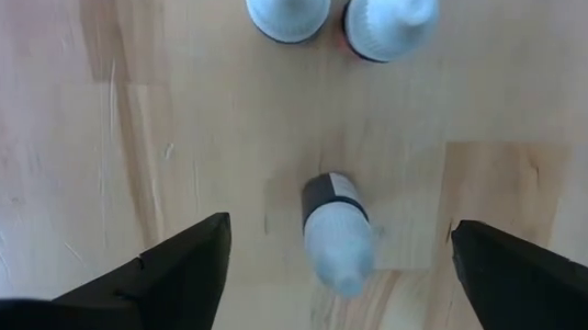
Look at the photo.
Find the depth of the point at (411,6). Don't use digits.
Two inches.
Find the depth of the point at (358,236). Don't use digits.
Three inches.
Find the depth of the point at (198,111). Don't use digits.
Four inches.
